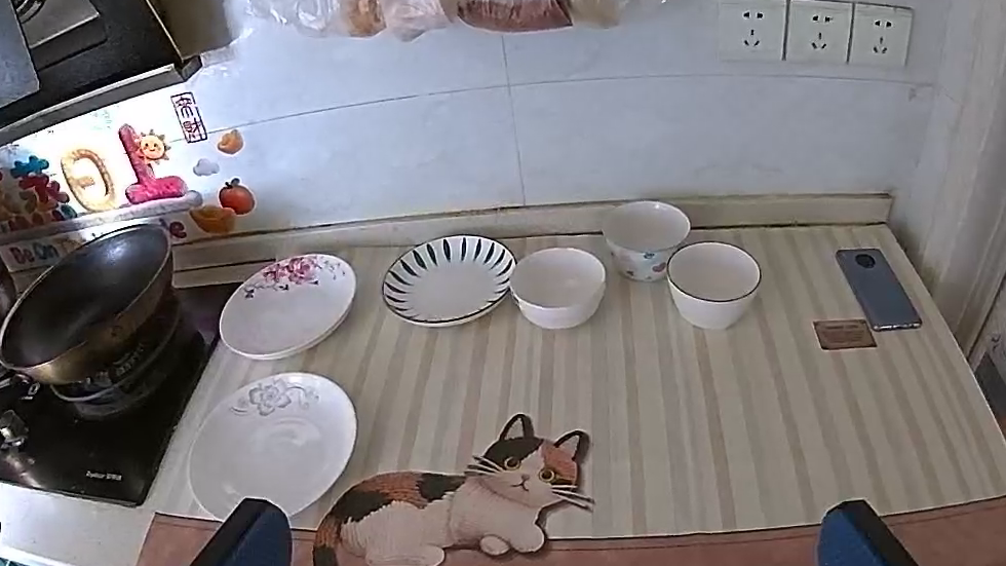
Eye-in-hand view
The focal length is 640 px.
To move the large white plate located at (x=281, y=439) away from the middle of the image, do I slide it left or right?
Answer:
left
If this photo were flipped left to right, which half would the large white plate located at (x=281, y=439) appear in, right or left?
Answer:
right
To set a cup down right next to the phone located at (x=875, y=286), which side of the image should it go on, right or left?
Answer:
right
